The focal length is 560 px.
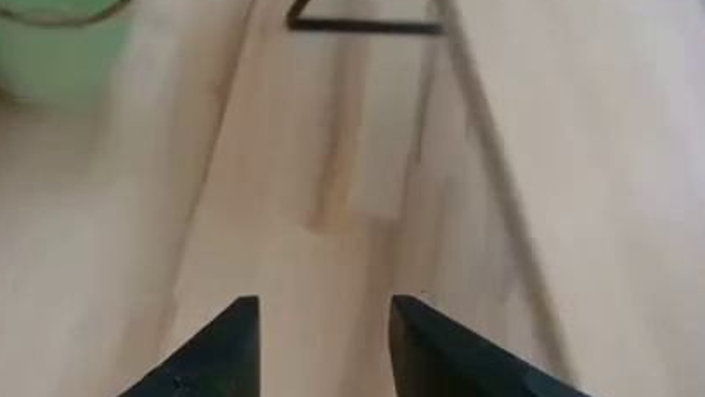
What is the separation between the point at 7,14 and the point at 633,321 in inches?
11.40

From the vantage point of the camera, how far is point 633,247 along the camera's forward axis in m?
0.269

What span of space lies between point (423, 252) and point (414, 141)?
0.085 metres

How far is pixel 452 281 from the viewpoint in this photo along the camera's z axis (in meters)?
0.400

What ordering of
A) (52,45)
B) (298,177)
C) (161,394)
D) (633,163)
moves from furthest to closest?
1. (298,177)
2. (633,163)
3. (52,45)
4. (161,394)

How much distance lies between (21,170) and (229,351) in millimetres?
269

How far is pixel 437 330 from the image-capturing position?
9.0cm

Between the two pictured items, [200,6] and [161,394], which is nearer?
[161,394]

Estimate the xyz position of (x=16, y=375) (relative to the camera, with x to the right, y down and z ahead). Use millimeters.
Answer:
(-166, 87, 254)

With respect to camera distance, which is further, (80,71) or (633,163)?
(633,163)

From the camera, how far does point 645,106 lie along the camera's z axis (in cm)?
30.8

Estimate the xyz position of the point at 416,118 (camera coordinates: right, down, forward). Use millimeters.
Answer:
(46, -59, 434)

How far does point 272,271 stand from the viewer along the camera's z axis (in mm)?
338

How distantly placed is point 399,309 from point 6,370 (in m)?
0.242

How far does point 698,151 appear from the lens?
0.316 m

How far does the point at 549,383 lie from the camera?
0.073 m

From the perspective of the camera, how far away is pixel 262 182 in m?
0.355

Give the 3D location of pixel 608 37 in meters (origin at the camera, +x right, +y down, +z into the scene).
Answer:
(0.132, -0.083, 0.314)

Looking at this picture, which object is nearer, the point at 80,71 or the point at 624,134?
the point at 80,71

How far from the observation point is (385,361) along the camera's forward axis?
0.355 m

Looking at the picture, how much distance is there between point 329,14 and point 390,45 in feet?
0.176

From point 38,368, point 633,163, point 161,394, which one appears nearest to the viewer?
point 161,394

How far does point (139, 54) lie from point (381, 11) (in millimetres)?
199
